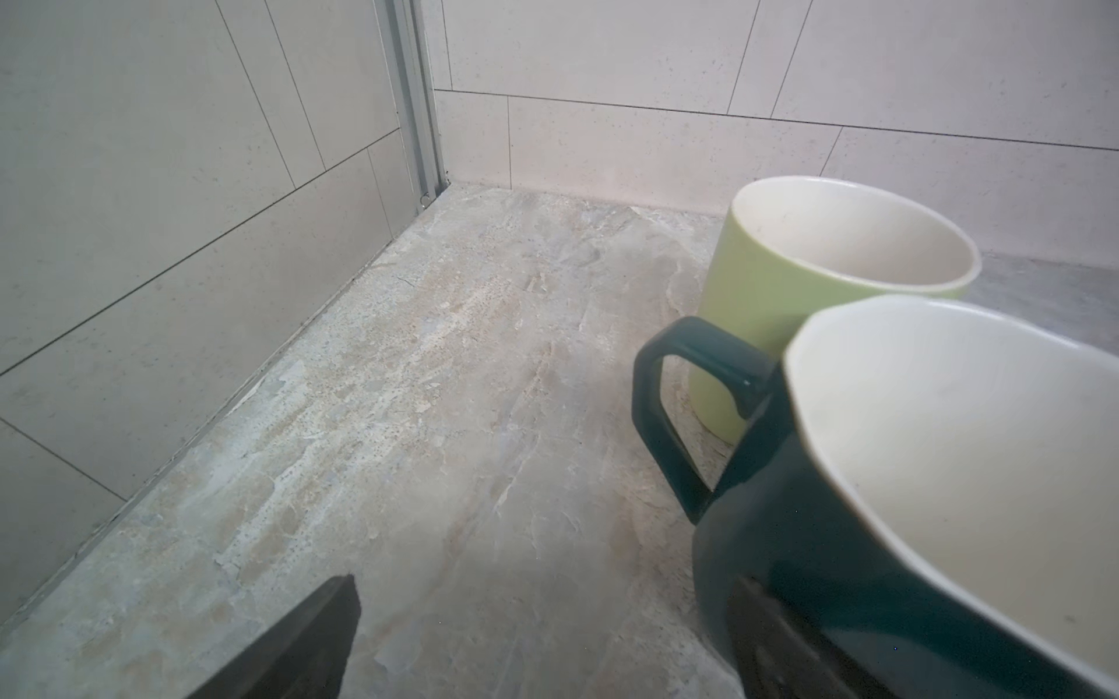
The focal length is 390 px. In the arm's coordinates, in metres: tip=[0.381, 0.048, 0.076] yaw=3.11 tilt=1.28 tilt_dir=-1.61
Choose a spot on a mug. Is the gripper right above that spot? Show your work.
Mug: pixel (822, 243)
Where the gripper would land: (541, 659)
Gap right in the image ≈ 0.127 m
Gap up in the image ≈ 0.130 m
Image right, in the arm's axes = (cos(yaw), sin(yaw)) = (cos(3.11), sin(3.11)) = (-1.000, 0.032)
Image up, in the arm's axes = (-sin(yaw), cos(yaw)) = (-0.032, -1.000)
Move = gap right × image right + gap up × image up = 0.127 × (-1.000, 0.032) + 0.130 × (-0.032, -1.000) = (-0.131, -0.126) m
New position = tip + move = (0.381, 0.048) + (-0.131, -0.126) = (0.250, -0.078) m
Distance to move = √((-0.131)² + (-0.126)²) = 0.182 m
Lined up (within 0.02 m)? 0.182 ≥ 0.02, so no
